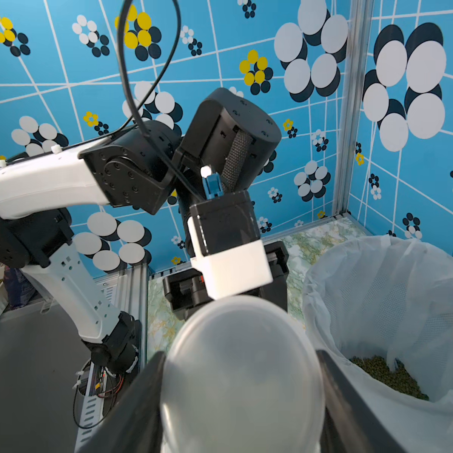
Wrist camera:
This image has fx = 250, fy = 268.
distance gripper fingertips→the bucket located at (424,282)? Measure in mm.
Approx. 414 millimeters

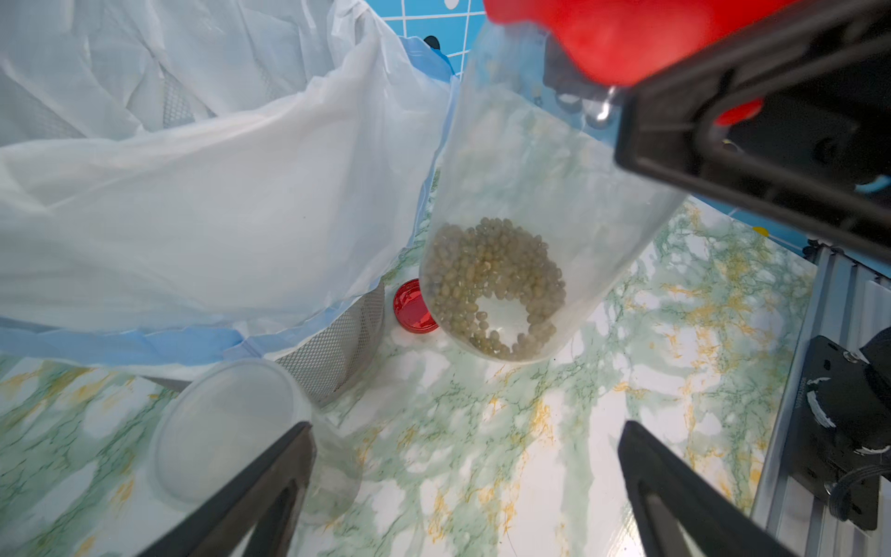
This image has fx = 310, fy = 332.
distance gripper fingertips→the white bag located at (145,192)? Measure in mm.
Approx. 116 millimeters

